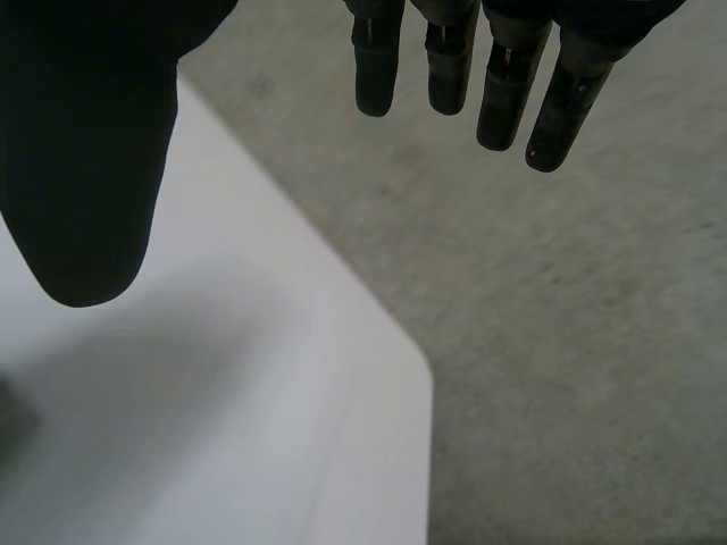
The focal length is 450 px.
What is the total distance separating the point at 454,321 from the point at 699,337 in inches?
12.29

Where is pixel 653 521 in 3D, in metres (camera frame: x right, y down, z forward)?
(0.458, 0.394, 0.690)

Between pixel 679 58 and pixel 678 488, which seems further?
pixel 678 488

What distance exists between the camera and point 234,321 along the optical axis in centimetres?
35.3

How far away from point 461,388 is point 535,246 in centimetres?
24.0

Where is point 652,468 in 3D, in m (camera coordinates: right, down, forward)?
(0.435, 0.296, 0.657)

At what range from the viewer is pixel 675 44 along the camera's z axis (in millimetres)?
472

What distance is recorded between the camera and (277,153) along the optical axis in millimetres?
589

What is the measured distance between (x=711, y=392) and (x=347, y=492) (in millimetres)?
548

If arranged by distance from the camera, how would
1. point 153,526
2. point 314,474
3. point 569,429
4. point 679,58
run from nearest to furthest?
point 153,526 < point 314,474 < point 679,58 < point 569,429

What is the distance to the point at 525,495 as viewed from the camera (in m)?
0.716

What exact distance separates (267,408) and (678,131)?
1.729ft

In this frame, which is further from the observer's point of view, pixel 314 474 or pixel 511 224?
pixel 511 224

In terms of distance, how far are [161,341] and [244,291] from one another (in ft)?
0.362

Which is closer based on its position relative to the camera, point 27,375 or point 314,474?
point 27,375

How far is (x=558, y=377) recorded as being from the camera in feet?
2.079

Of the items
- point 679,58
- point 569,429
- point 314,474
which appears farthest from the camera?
point 569,429

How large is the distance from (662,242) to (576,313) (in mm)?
134

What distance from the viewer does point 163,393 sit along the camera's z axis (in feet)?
0.867

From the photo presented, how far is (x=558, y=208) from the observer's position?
0.553 meters

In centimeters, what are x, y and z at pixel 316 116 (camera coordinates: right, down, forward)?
(-5.4, -19.2, 56.3)

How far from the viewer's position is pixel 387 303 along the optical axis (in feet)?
2.094

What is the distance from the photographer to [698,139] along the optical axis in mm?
498
